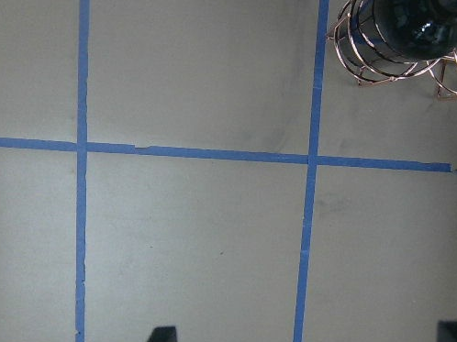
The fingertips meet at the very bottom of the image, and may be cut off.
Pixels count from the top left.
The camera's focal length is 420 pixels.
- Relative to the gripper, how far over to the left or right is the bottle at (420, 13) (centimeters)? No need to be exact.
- right: 8 cm
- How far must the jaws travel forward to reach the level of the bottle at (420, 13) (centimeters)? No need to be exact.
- approximately 11 cm
